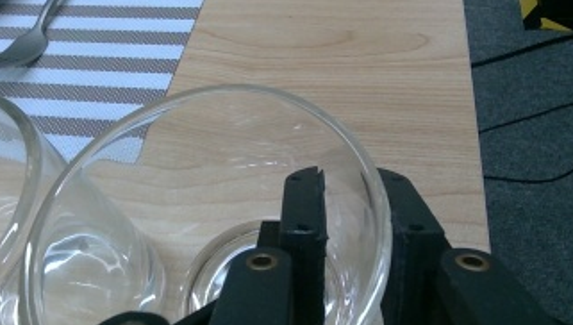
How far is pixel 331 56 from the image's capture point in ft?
0.705

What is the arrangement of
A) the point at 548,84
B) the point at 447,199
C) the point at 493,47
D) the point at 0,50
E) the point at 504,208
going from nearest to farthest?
the point at 447,199 → the point at 0,50 → the point at 504,208 → the point at 548,84 → the point at 493,47

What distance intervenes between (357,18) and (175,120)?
0.135 meters

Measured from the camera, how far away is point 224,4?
0.815 feet

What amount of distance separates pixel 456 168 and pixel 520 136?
0.818 metres

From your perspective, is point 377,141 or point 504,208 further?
point 504,208

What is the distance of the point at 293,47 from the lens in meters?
0.221

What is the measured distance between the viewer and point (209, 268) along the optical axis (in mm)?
161

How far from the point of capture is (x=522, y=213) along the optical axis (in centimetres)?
76.1

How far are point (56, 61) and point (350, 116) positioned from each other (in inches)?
7.01

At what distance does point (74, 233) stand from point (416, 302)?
10.2cm

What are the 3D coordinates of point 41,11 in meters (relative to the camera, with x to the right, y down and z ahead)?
(-0.155, -0.096, 0.257)

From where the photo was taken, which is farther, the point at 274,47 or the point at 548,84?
the point at 548,84

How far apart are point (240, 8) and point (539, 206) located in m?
0.779

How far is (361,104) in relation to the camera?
0.195 m

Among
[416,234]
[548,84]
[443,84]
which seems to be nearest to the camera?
[416,234]

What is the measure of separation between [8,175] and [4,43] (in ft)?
0.342

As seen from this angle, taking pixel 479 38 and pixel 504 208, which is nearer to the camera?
pixel 504 208

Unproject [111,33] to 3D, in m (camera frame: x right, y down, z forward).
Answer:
(-0.107, -0.079, 0.246)

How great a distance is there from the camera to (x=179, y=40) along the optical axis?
0.774 ft

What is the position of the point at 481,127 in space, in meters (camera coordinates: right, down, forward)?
(0.451, -0.081, 0.873)

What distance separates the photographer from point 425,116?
0.187 metres

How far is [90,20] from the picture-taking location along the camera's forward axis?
0.255 meters
